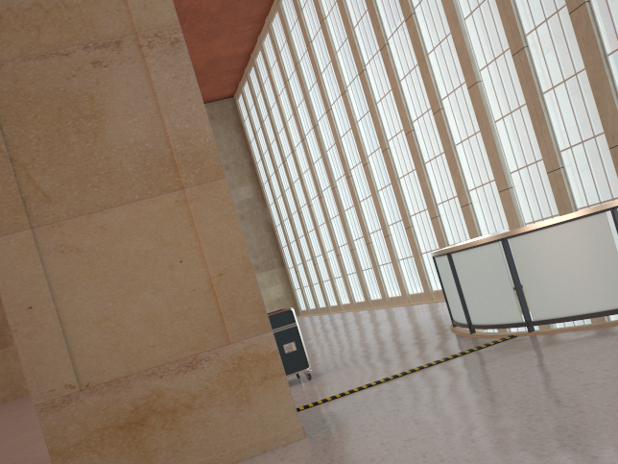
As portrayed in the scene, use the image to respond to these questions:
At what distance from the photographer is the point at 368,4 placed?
3407cm

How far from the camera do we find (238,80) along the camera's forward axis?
62.3m

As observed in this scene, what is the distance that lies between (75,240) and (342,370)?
26.0 ft

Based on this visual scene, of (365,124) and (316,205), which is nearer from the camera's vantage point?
(365,124)

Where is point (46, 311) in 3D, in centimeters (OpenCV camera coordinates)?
(-318, 97, 1048)

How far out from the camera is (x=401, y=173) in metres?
36.0

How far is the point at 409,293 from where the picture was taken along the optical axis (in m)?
39.3

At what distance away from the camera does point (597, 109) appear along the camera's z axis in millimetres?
20998

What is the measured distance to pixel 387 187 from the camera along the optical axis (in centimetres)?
3835

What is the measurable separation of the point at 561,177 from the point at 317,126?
951 inches

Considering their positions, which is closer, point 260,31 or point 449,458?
point 449,458

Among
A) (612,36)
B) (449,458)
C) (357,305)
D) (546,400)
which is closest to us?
(449,458)

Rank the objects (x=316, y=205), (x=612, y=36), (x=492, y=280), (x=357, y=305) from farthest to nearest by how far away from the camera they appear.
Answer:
1. (x=316, y=205)
2. (x=357, y=305)
3. (x=612, y=36)
4. (x=492, y=280)

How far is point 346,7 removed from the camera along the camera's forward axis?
36.9 metres

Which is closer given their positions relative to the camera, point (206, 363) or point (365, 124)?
point (206, 363)

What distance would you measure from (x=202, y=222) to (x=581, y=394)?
16.9 feet

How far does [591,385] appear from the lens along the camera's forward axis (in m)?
8.77

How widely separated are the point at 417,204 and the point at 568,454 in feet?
94.5

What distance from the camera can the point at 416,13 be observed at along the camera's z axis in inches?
1192

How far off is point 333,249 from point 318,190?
11.9 ft

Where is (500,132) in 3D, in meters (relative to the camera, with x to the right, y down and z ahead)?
(6.01, -3.13, 26.56)

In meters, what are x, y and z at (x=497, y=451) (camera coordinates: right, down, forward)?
(1.67, 1.94, 7.35)

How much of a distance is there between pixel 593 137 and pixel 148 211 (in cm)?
1444
